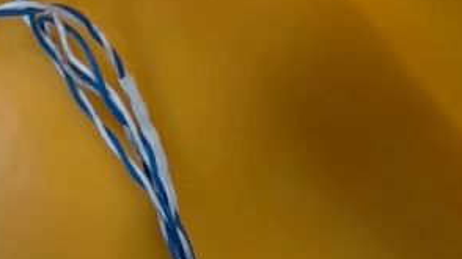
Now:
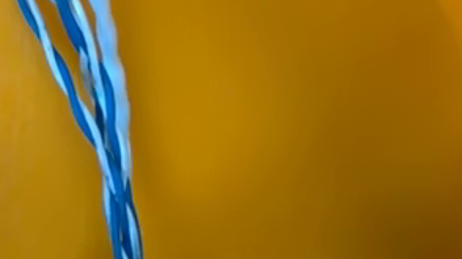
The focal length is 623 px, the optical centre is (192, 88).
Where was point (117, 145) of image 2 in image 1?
[162, 187]
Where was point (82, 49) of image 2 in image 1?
[124, 125]
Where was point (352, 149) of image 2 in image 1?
[336, 156]
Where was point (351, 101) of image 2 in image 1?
[327, 121]
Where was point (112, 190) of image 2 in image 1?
[165, 220]
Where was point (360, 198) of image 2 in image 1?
[350, 191]
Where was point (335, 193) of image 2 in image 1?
[330, 191]
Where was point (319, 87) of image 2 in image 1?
[301, 115]
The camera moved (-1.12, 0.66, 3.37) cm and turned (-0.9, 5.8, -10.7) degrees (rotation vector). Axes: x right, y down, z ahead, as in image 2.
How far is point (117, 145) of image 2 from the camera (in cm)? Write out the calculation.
Match in image 1: (162, 187)
Lens distortion: small
Without the rotation = (162, 187) rotated by (0.9, -5.8, 10.7) degrees = (82, 165)
Shift in x = 82 − 117 = -35 px
Pixels from centre = 82 − 192 = -110 px
Depth = (focal length × move right − pixels from centre × move ahead) / shift = (623 × (-1.12) − (-110) × 3.37) / (-35) = (-697.76 − (-370.7)) / (-35) = -327.06 / (-35) = 9.3 cm
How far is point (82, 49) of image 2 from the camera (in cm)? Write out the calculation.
Match in image 1: (124, 125)
Lens distortion: small
Without the rotation = (124, 125) rotated by (0.9, -5.8, 10.7) degrees = (55, 96)
Shift in y = 96 − 49 = 47 px
Pixels from centre = 96 − 88 = 8 px
Depth = (focal length × move down − pixels from centre × move ahead) / shift = (623 × 0.66 − 8 × 3.37) / 47 = (411.18 − 26.96) / 47 = 384.22 / 47 = 8.2 cm
